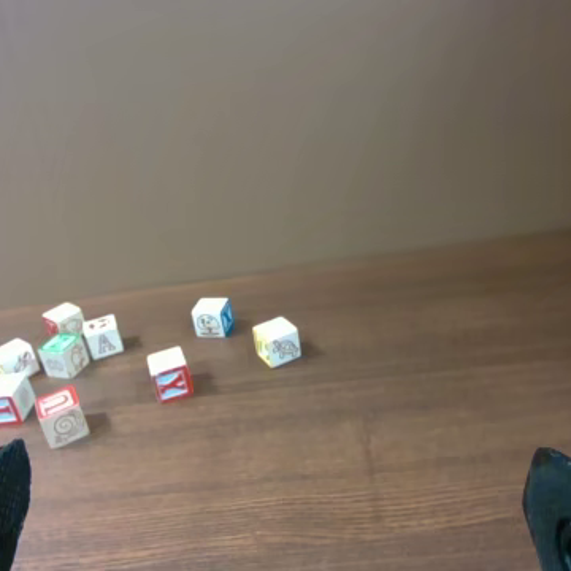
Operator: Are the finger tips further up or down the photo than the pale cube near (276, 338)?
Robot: Down
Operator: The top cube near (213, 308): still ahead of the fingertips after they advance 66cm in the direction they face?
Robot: Nope
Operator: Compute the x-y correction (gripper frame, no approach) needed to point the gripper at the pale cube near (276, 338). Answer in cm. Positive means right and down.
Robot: [-0.3, 15.8]
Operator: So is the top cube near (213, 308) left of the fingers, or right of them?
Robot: left
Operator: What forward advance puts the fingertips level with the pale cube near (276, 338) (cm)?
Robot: 31.7
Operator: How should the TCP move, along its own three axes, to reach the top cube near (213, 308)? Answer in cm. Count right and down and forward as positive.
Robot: [-6.6, 16.1, 38.0]
